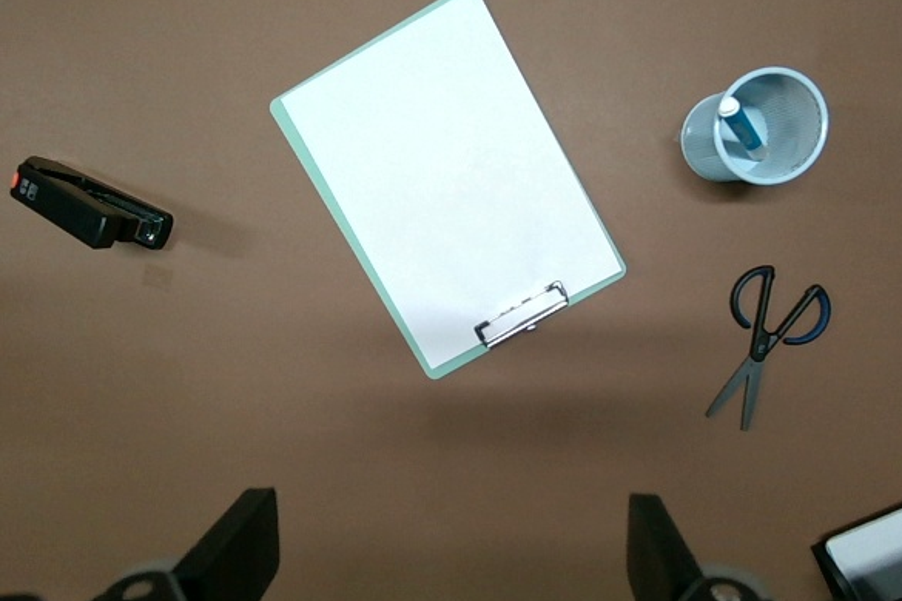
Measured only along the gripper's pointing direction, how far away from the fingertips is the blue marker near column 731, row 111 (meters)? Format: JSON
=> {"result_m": 0.303}
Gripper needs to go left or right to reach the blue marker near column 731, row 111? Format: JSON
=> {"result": "right"}
